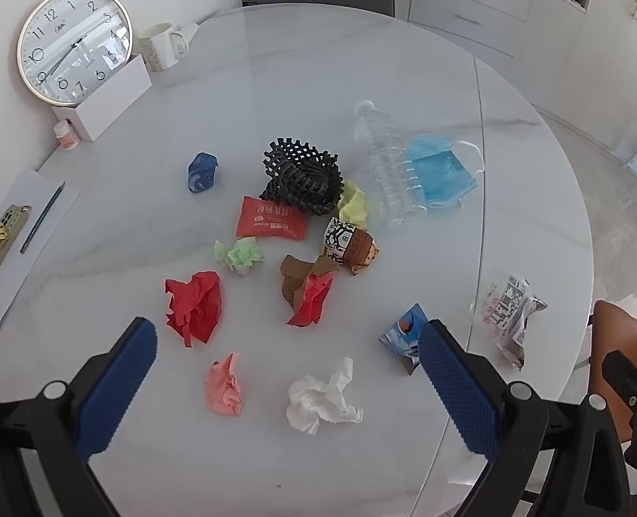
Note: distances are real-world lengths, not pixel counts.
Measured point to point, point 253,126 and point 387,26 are fifty-nine centimetres apart.
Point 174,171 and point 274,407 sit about thirty-six centimetres from each other.
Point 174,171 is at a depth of forty-three centimetres.
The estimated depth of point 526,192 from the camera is forty-five centimetres.
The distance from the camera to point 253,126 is forty-eight centimetres.
